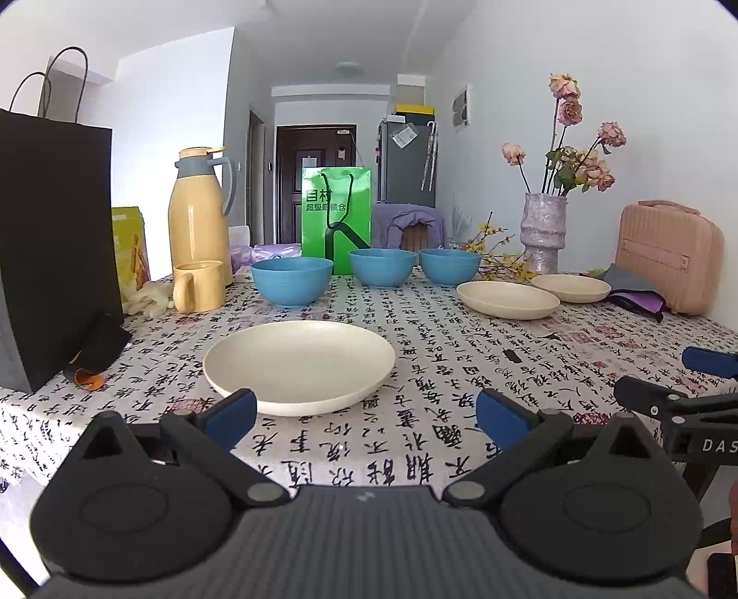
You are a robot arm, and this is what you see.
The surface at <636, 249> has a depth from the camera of 69 centimeters.
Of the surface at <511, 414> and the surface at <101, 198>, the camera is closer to the surface at <511, 414>.
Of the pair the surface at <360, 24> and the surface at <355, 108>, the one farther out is the surface at <355, 108>.
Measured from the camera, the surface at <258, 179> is 415 centimeters away.
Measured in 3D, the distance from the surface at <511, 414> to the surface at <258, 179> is 463 centimeters.
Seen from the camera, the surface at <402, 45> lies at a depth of 283 centimeters.
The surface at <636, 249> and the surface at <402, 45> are 338 centimeters apart.
